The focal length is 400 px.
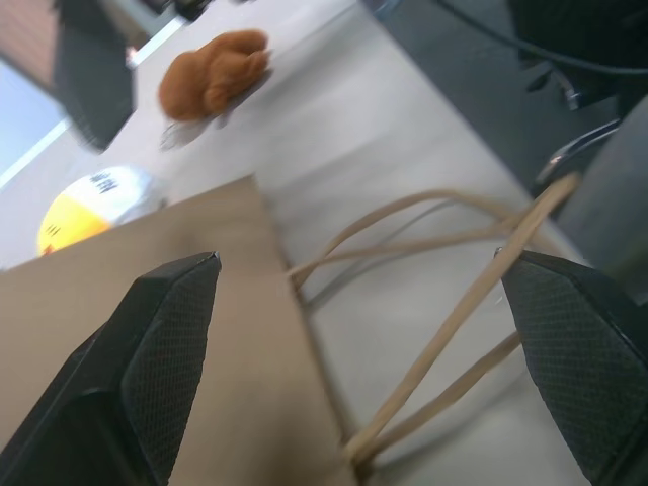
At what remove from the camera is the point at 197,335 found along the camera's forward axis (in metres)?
0.085

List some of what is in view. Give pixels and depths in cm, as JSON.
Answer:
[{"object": "brown teddy bear", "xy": [215, 74], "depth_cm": 33.5}]

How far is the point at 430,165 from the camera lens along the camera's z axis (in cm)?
17.8

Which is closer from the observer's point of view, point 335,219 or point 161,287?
point 161,287

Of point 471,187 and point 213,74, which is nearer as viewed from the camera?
point 471,187

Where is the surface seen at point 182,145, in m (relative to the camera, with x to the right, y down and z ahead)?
(-0.122, -0.085, 0.348)

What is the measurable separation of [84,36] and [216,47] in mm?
212

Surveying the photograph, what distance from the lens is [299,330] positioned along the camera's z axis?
161mm

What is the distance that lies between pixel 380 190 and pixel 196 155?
191 mm

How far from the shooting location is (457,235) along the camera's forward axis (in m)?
0.151

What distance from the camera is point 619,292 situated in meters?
0.070

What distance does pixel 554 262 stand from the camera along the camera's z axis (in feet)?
0.273

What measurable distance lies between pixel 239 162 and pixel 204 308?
20.1 centimetres

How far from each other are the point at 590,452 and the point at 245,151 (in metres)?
0.256

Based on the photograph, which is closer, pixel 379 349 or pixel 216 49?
pixel 379 349

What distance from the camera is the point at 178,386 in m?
0.074

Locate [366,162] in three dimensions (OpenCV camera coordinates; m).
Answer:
(0.021, -0.041, 0.203)

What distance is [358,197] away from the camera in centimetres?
19.1
